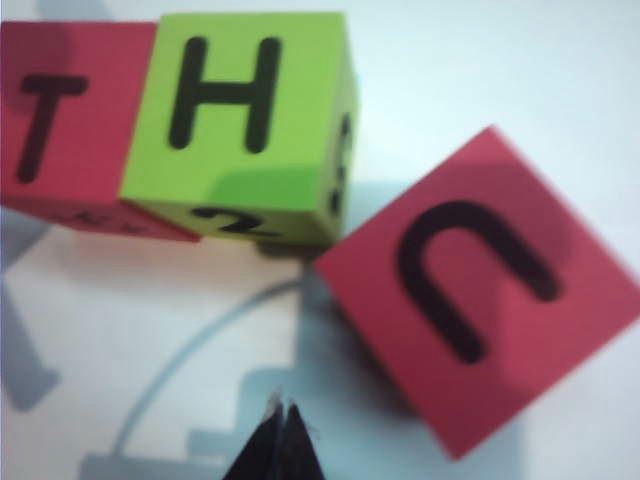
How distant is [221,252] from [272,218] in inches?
1.92

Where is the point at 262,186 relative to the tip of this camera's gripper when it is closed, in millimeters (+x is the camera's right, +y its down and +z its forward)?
(-5, -49, 8)

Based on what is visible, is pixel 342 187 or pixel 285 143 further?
pixel 342 187

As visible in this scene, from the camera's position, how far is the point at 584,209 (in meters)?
0.140

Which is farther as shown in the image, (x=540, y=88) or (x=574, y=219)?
(x=540, y=88)

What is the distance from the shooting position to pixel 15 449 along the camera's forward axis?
0.503 ft

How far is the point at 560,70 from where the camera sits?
149 millimetres

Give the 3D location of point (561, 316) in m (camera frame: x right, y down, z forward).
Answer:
(0.047, 0.016, 0.092)

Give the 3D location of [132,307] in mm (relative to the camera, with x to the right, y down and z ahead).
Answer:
(-66, 24, 157)

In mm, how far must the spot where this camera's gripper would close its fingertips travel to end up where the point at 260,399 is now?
52

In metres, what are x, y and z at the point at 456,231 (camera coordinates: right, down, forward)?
(0.028, -0.002, 0.097)

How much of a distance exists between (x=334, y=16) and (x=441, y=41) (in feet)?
0.203

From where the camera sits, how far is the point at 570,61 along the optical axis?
149 mm

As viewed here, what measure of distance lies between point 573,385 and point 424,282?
0.069 meters

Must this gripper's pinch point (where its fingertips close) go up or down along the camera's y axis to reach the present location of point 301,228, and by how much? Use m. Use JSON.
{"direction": "up", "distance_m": 0.040}

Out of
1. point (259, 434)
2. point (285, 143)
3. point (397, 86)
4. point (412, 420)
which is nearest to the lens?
point (259, 434)

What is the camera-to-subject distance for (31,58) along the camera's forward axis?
12.0cm

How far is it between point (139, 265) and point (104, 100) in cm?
6.3

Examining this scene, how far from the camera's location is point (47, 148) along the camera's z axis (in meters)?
0.114

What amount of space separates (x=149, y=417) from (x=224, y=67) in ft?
0.366

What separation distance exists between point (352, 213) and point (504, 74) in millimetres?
68

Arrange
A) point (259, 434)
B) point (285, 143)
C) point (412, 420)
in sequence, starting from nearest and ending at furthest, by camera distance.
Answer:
point (259, 434)
point (285, 143)
point (412, 420)

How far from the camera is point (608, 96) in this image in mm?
145

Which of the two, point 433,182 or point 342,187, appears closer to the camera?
point 433,182

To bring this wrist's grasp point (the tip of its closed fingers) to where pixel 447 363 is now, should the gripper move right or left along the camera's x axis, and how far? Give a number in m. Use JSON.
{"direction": "right", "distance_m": 0.034}

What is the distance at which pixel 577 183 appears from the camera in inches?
5.57

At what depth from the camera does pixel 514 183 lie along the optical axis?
0.096m
